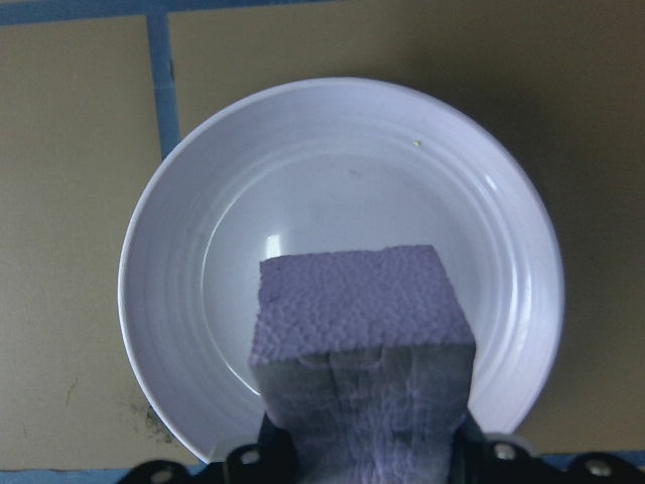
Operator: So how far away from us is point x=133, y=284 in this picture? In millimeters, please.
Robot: 213
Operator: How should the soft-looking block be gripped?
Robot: Gently, by its opposite sides.
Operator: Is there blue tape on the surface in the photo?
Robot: Yes, there are strips of blue tape on the surface.
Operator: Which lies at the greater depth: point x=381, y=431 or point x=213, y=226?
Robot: point x=213, y=226
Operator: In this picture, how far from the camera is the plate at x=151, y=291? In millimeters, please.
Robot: 219
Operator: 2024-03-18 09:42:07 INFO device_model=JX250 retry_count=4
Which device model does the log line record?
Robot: The log line records the device model as JX250.
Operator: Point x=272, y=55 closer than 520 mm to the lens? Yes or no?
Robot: yes
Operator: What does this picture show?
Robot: A purple, foam-like block is in front of a round white dish on a brown surface marked with blue tape.
